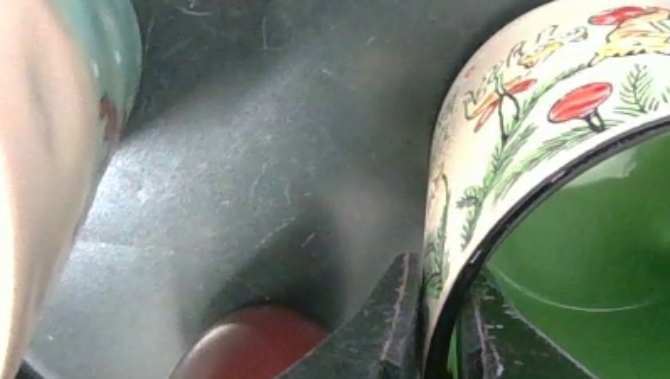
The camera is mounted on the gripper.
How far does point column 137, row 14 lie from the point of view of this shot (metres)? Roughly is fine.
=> Approximately 0.20 m.
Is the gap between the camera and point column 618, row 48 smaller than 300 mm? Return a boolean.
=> True
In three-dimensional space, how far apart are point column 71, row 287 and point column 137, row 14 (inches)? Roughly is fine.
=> Approximately 3 in.
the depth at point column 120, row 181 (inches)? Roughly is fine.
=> Approximately 8 in.
